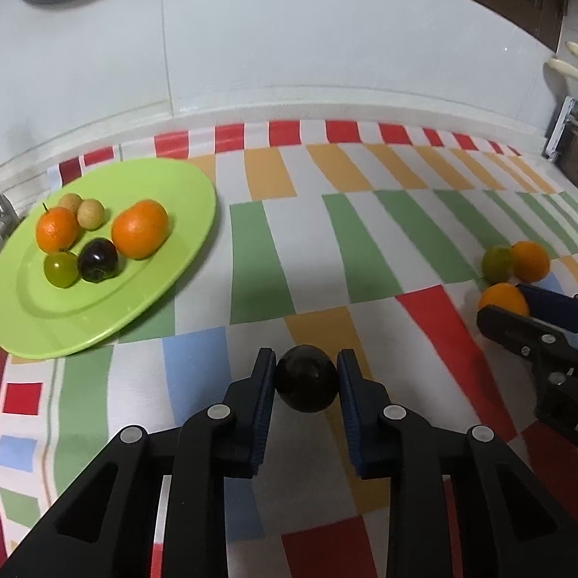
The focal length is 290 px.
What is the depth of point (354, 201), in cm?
24.0
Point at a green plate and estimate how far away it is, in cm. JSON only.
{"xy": [70, 312], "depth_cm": 14.4}
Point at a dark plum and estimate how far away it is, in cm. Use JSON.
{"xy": [306, 385], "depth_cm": 10.6}
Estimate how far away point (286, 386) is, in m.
0.108
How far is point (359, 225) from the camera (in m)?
0.220
